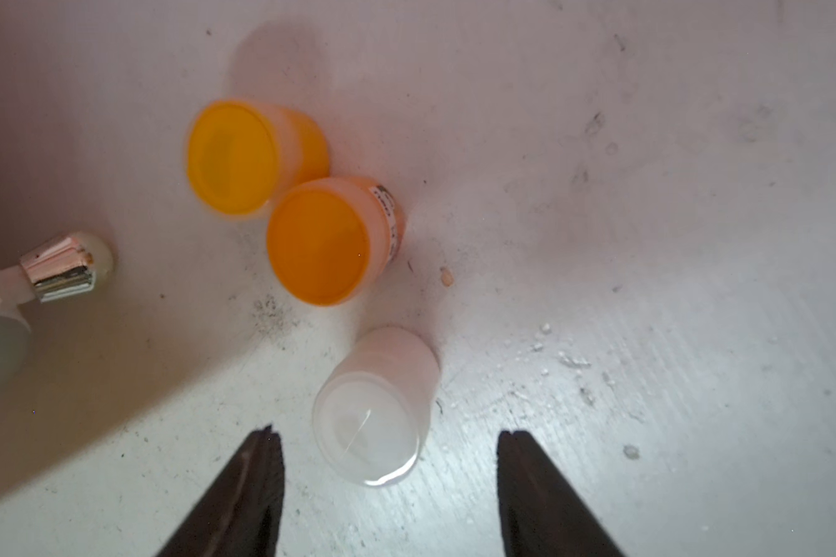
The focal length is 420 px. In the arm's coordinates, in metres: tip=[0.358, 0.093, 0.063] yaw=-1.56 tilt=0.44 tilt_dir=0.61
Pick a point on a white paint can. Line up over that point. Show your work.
White paint can: pixel (369, 413)
Going straight down, the gripper lands at: (424, 393)
Offset right in the image: about -0.014 m
Offset up in the image: about -0.005 m
Image right, in the arm's axes = (cos(yaw), sin(yaw)) = (cos(-1.56), sin(-1.56)) = (0.011, -1.000)
Image up, in the arm's axes = (-sin(yaw), cos(yaw)) = (1.000, 0.011)
Move = offset right * image right + offset up * image up = -0.014 * (0.011, -1.000) + (-0.005) * (1.000, 0.011) = (-0.005, 0.014) m
Goal = tip + move = (0.358, 0.093) + (-0.005, 0.014) = (0.353, 0.107) m
Distance to move = sqrt((-0.005)^2 + 0.014^2) = 0.015 m
Lined up to begin with (within 0.02 m)? 0.015 < 0.02, so yes
